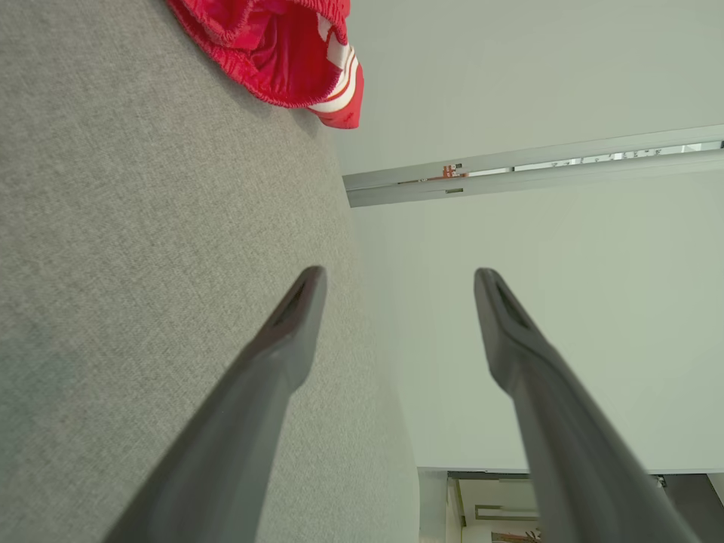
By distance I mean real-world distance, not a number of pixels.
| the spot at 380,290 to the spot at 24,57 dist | 792 mm |
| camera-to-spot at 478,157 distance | 682 mm |
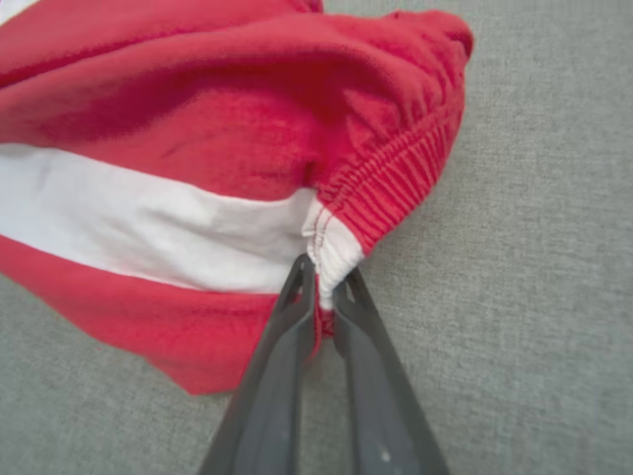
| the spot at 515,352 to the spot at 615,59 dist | 136 mm |
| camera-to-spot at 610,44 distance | 139 mm |
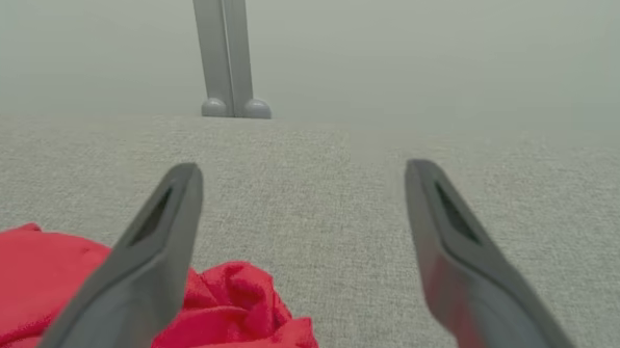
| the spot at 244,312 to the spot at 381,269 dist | 85 mm |
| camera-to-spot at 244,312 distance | 223 mm |
